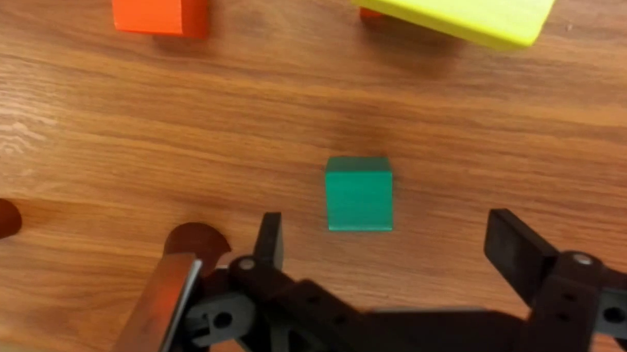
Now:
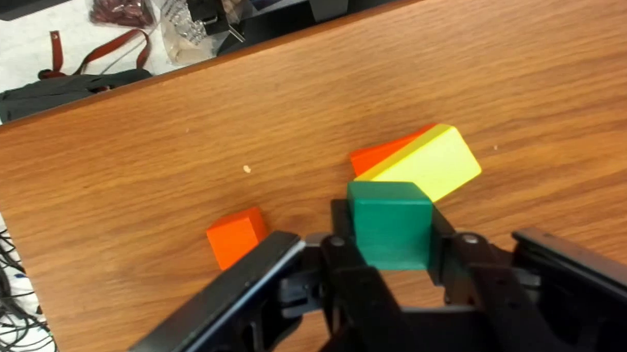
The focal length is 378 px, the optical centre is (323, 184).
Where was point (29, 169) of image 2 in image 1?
out of view
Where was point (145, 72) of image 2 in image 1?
out of view
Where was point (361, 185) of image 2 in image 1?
moved
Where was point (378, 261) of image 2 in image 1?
moved
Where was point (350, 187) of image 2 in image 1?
moved
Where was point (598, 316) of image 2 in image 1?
on the gripper
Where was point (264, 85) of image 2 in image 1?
out of view
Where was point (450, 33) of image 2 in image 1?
out of view
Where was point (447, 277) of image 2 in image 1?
on the gripper
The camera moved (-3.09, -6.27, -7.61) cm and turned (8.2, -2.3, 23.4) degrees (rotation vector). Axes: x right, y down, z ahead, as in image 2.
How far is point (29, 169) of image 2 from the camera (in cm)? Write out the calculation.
In image 1: out of view, so can't triangulate
Estimated depth: about 27.8 cm
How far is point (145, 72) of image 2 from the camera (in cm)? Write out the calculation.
In image 1: out of view, so can't triangulate
Estimated depth: about 101.9 cm
